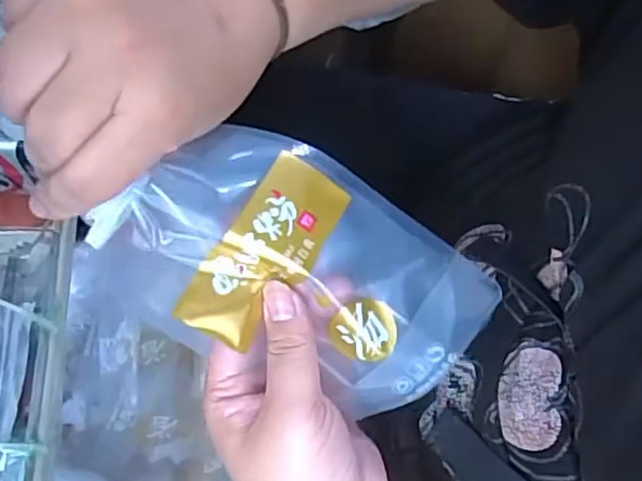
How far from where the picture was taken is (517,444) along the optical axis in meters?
0.32

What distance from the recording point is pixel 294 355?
28.5 centimetres

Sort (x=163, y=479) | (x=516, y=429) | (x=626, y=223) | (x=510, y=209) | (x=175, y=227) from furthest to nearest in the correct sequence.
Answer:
(x=163, y=479), (x=510, y=209), (x=516, y=429), (x=175, y=227), (x=626, y=223)

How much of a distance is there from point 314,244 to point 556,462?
0.505ft

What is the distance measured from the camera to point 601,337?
0.838 ft

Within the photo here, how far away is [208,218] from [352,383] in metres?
0.11

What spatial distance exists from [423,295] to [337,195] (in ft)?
0.21

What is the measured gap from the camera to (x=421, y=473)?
385mm

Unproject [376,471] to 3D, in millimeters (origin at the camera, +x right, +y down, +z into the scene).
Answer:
(27, 114, 312)

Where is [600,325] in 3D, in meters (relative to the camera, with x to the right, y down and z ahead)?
(0.113, 0.035, 0.256)

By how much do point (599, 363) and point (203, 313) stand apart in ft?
0.56

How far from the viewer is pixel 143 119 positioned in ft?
0.79

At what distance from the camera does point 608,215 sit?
264 mm

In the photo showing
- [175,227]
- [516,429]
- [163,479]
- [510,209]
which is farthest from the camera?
[163,479]

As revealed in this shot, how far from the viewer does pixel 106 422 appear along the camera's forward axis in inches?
24.46

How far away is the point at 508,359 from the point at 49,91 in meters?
0.25

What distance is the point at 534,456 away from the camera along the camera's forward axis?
1.011 ft

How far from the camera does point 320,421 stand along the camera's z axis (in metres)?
0.28

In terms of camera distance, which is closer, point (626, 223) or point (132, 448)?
point (626, 223)

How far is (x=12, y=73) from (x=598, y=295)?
0.24 meters

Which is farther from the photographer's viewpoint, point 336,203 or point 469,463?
point 469,463

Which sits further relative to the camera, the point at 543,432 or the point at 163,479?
the point at 163,479

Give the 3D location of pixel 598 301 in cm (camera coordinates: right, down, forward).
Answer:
(11.4, 2.5, 25.9)
